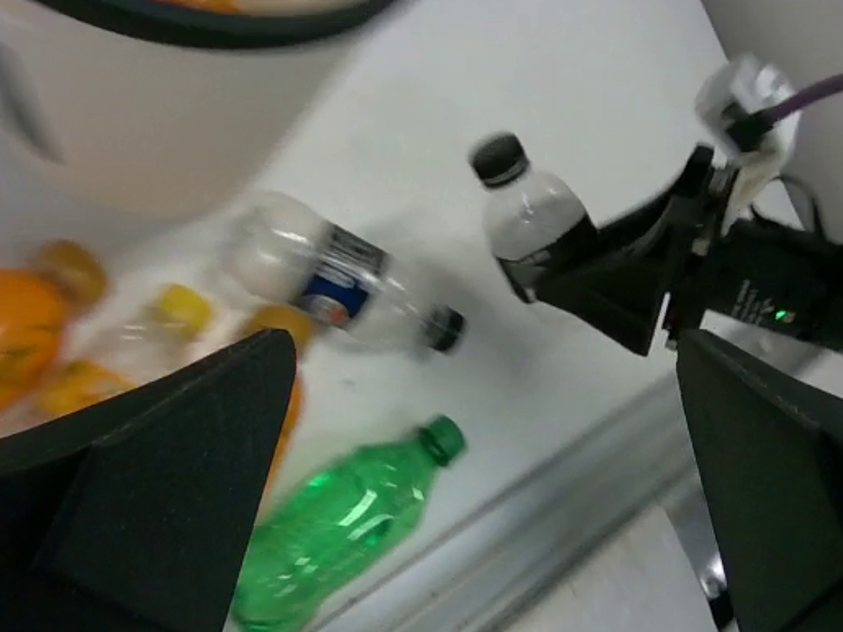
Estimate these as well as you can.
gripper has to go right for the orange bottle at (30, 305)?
no

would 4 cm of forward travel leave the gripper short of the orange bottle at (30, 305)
yes

